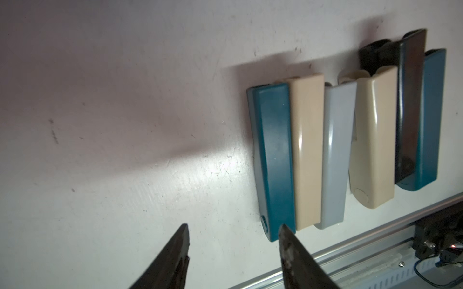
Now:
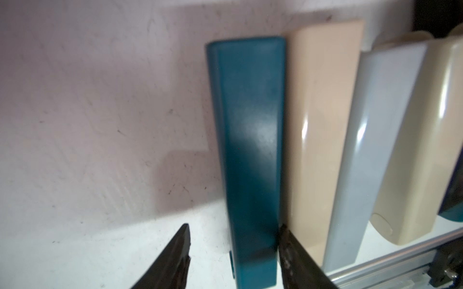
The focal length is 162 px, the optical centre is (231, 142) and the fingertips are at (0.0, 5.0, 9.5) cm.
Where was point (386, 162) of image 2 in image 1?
[349, 154]
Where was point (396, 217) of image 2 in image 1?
[368, 190]
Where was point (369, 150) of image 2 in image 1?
[337, 149]
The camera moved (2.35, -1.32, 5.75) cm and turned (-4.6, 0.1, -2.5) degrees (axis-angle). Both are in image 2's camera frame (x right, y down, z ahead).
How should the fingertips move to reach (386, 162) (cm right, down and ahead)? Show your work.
In image 1: (349, 154)
Lens distortion: small
Corrected for the turn = (349, 154) rotated by (4.6, -0.1, 2.5) degrees = (348, 146)
Disparity in x = 348 - 386 = -38 px
Pixels from centre = 348 - 231 = 117 px
Depth = (focal length · move right - pixels from centre · move ahead) / disparity = (162 · 2.35 - 117 · 5.75) / (-38) = (380.7 - 672.75) / (-38) = -292.05 / (-38) = 7.7 cm
Right of the camera = (x - centre x) · depth / focal length = (386 - 231) · 7.7 / 162 = 7.4 cm
Down from the camera = (y - centre y) · depth / focal length = (162 - 142) · 7.7 / 162 = 1.0 cm
Offset = (right, down, depth) - fingertips = (7.4, 1.0, 7.7) - (0.0, 5.0, 9.5) = (7.4, -4.0, -1.8) cm
Would the fingertips close on that exact spot? no
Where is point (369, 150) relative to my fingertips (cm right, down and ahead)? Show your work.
In image 1: (337, 149)
Lens distortion: small
Corrected for the turn = (337, 149) rotated by (4.6, -0.1, 2.5) degrees = (336, 141)
Disparity in x = 336 - 369 = -33 px
Pixels from centre = 336 - 231 = 105 px
Depth = (focal length · move right - pixels from centre · move ahead) / disparity = (162 · 2.35 - 105 · 5.75) / (-33) = (380.7 - 603.75) / (-33) = -223.05 / (-33) = 6.8 cm
Right of the camera = (x - centre x) · depth / focal length = (369 - 231) · 6.8 / 162 = 5.8 cm
Down from the camera = (y - centre y) · depth / focal length = (150 - 142) · 6.8 / 162 = 0.3 cm
Offset = (right, down, depth) - fingertips = (5.8, 0.3, 6.8) - (0.0, 5.0, 9.5) = (5.8, -4.7, -2.7) cm
Would the fingertips close on that exact spot? no
